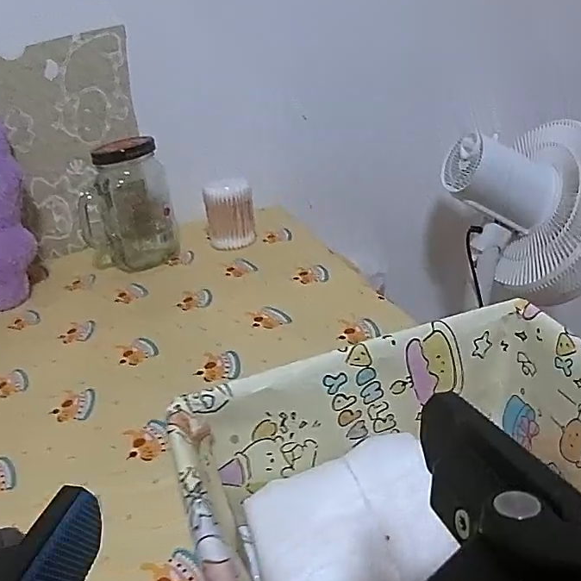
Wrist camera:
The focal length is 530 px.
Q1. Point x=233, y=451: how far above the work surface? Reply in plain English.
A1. It's 6.9 cm up.

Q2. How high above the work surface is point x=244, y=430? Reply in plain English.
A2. It's 7.9 cm up.

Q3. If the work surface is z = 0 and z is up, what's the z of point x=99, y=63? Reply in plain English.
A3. Its height is 23.5 cm.

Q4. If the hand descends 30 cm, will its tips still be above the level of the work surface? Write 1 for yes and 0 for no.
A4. 0

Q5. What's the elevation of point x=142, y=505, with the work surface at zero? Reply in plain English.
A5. It's 0.0 cm up.

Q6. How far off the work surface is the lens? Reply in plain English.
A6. The camera is at 23.8 cm.

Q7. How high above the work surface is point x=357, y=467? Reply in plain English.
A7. Its height is 6.7 cm.

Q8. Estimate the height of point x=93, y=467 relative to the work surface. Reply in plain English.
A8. It's 0.0 cm up.

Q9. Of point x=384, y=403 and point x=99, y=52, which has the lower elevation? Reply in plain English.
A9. Point x=384, y=403 is lower.

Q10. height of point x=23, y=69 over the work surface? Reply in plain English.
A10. It's 25.2 cm up.

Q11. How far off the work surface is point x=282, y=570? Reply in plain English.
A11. It's 5.0 cm up.

